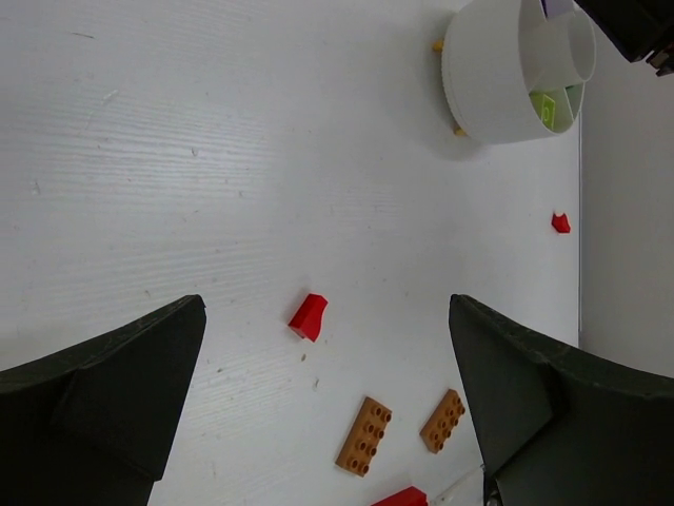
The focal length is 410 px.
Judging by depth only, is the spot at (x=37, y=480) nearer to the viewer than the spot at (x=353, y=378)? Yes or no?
yes
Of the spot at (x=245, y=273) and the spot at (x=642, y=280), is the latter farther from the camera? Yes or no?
yes
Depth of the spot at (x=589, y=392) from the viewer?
about 6.7 cm
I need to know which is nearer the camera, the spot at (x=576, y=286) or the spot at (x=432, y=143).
the spot at (x=432, y=143)
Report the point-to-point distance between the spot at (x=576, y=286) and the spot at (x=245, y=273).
about 61.2 cm
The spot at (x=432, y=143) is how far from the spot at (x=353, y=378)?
about 24.6 cm
